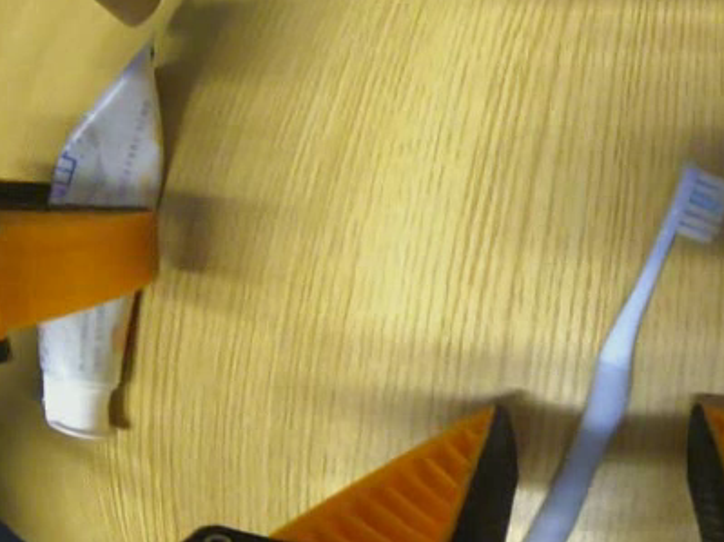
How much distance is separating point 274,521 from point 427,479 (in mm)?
89

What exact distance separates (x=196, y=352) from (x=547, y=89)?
0.481 ft

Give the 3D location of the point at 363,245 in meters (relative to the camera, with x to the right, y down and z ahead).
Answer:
(0.001, -0.008, 0.168)

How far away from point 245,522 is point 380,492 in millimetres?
97

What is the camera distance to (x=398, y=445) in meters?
0.16

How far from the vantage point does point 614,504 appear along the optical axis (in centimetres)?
13.4

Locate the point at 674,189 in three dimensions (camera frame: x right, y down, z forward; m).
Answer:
(0.079, -0.023, 0.131)

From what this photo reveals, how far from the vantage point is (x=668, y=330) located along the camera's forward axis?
0.426 ft

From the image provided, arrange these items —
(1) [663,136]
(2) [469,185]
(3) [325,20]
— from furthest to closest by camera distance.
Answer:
(3) [325,20] → (2) [469,185] → (1) [663,136]

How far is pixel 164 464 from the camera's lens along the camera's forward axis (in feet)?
0.65

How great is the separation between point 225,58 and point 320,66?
0.148 feet

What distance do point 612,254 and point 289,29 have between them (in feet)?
0.46

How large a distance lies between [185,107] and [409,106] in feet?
0.31

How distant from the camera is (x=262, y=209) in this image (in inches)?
7.28

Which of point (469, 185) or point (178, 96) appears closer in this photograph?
point (469, 185)

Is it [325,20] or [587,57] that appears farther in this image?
[325,20]

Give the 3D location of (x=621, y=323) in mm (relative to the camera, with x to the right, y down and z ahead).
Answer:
(63, 16, 134)

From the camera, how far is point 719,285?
0.409ft

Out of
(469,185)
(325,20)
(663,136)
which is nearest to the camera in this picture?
(663,136)

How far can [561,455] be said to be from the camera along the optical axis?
141 mm

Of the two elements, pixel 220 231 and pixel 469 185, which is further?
pixel 220 231

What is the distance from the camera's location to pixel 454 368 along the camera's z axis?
0.15 meters

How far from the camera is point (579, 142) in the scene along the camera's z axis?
143 millimetres
